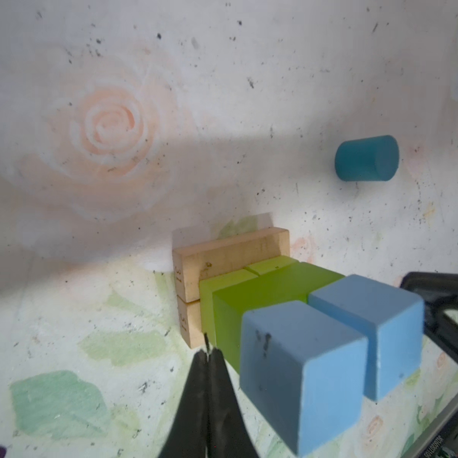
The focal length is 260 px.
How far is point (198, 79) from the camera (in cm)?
14.1
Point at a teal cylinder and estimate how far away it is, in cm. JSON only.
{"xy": [367, 158], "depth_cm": 17.8}
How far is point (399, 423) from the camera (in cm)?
30.5
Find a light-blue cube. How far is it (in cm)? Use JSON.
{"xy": [303, 353], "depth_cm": 7.5}
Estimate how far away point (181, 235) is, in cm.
14.6
